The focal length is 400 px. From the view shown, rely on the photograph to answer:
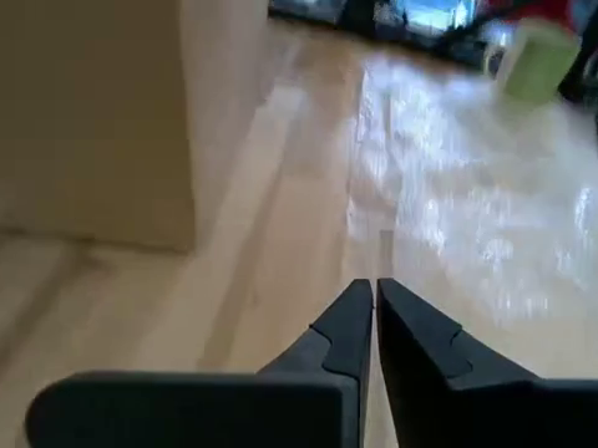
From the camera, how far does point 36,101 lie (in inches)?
8.53

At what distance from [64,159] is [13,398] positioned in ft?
0.431

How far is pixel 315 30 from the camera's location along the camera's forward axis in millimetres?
587

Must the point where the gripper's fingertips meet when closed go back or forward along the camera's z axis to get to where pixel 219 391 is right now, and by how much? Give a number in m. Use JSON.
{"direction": "back", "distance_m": 0.071}

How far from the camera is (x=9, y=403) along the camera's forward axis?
0.730 ft

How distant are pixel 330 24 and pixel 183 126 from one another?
46.9cm

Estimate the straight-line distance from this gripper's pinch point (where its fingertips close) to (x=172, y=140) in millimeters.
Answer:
163

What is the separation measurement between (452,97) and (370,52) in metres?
0.137

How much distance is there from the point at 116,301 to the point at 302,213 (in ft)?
0.492

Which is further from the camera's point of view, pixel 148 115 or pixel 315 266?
pixel 315 266

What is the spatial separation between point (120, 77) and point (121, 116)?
2.2 centimetres

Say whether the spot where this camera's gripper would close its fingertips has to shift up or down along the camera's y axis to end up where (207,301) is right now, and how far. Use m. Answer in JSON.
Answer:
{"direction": "down", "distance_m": 0.031}

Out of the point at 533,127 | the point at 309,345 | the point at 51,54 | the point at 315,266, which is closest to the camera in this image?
the point at 309,345

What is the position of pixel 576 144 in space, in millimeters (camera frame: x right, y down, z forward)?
(348, -100, 474)

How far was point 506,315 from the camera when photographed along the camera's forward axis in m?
0.290

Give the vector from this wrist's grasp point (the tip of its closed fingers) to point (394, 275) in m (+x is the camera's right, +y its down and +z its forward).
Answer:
(0.053, 0.019, 0.196)

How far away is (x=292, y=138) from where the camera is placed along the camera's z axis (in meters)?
0.405

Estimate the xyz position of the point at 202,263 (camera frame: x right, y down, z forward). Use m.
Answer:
(-0.068, 0.028, 0.294)

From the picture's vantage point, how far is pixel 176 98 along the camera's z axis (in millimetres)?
208

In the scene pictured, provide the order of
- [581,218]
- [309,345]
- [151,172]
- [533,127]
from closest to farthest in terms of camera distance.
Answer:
[309,345] < [151,172] < [581,218] < [533,127]

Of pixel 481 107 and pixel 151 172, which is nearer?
pixel 151 172

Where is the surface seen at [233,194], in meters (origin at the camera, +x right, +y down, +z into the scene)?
(-0.053, -0.024, 0.344)

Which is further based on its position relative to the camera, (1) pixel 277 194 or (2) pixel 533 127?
(2) pixel 533 127

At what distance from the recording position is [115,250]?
29.4cm

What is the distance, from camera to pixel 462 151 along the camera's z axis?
1.406ft

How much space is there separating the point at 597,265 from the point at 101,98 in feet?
1.311

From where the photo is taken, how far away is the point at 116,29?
186 millimetres
